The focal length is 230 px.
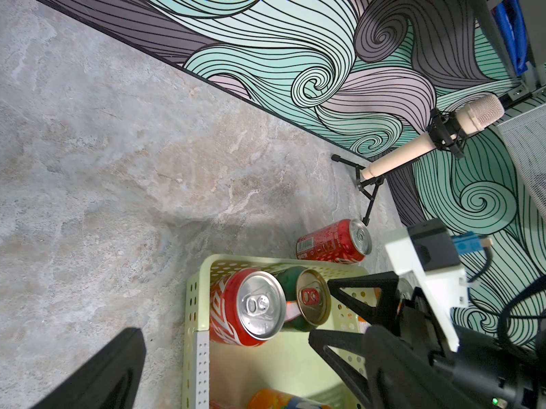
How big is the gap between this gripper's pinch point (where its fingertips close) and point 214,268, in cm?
14.7

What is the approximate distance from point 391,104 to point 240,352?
65.9cm

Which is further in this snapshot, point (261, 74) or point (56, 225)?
point (261, 74)

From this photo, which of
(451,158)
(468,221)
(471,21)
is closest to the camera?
(471,21)

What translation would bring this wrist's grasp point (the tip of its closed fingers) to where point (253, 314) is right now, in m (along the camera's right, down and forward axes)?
(-0.009, 0.037, 0.102)

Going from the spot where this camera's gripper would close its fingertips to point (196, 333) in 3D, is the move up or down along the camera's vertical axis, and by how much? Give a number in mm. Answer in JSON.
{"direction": "down", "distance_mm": 53}

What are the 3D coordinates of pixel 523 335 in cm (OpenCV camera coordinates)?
(60.8, 30.1, 61.1)

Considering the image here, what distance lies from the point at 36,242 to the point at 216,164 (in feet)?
0.797

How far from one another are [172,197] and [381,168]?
1.447 ft

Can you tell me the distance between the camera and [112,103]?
0.987 ft

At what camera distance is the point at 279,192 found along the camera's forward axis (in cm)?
45.8

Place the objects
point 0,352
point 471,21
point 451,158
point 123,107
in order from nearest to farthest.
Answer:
point 0,352, point 123,107, point 471,21, point 451,158

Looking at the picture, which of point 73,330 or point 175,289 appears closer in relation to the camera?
point 73,330

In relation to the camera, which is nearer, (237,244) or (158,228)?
(158,228)

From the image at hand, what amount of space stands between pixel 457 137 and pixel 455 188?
405mm

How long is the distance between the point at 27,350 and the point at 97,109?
0.855 feet

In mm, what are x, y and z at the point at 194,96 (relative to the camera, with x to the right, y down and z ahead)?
(-143, -181, 402)

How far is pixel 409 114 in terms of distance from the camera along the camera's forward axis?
68.8cm

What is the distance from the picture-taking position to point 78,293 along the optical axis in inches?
8.26

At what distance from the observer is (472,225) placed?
2.311ft

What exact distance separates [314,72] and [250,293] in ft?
1.570

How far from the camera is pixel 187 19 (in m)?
0.374

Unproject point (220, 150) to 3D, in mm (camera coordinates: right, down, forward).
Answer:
(-94, -87, 396)

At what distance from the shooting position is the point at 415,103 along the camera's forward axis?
659mm

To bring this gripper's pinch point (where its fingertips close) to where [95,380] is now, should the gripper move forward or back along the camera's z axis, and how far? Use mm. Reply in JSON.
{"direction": "back", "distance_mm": 32}

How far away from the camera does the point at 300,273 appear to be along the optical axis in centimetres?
24.7

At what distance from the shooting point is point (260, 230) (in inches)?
15.33
